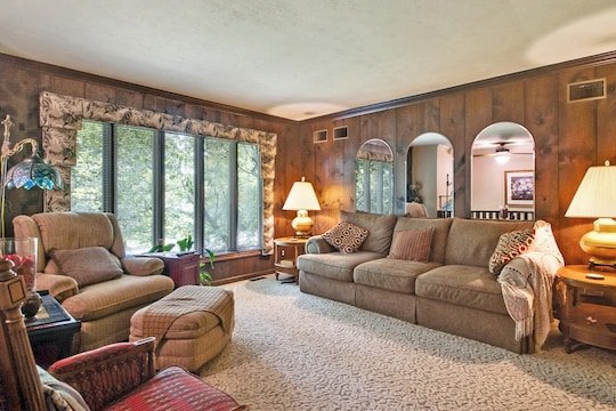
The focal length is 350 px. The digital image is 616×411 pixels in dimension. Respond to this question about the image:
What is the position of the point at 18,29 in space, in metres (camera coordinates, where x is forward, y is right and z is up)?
(2.71, -2.19, 1.34)

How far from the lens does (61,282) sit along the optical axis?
8.52 feet

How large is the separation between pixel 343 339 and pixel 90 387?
79.3 inches

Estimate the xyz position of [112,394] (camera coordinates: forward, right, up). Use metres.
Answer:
(1.45, -0.78, -0.75)

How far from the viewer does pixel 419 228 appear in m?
3.97

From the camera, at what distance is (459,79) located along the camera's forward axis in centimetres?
371

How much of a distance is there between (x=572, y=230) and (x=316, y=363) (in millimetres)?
2682

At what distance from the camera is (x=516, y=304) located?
102 inches

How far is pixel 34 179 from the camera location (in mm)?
2597

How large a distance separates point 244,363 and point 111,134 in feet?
9.41

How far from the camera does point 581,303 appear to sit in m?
2.71

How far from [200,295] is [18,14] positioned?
2361 millimetres

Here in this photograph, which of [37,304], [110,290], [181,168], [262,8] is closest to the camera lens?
[37,304]

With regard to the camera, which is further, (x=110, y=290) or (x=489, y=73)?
(x=489, y=73)

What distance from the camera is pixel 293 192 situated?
204 inches

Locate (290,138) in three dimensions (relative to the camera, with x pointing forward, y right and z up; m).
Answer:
(5.70, -0.28, 1.09)

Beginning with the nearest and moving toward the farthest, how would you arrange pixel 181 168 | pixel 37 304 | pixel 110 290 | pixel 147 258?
pixel 37 304
pixel 110 290
pixel 147 258
pixel 181 168

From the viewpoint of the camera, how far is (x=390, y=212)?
480cm

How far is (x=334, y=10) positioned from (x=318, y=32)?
338 mm

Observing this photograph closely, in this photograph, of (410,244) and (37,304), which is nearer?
(37,304)

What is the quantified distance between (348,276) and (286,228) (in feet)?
6.82

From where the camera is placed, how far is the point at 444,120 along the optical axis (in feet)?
13.5

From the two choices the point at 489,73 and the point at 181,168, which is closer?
the point at 489,73
